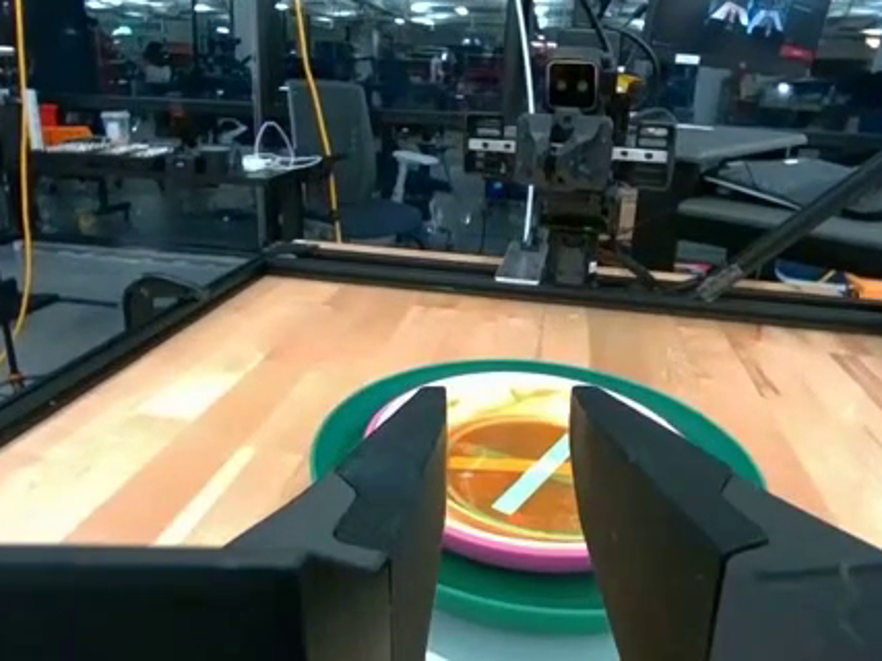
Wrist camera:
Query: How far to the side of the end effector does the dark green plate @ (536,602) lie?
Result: Right by 28 millimeters
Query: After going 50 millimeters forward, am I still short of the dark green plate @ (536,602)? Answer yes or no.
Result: Yes
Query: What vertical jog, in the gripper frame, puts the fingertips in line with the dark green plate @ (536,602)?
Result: Down by 160 millimeters
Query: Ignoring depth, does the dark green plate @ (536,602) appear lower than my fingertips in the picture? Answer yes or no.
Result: Yes
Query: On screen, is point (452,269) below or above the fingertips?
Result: Above
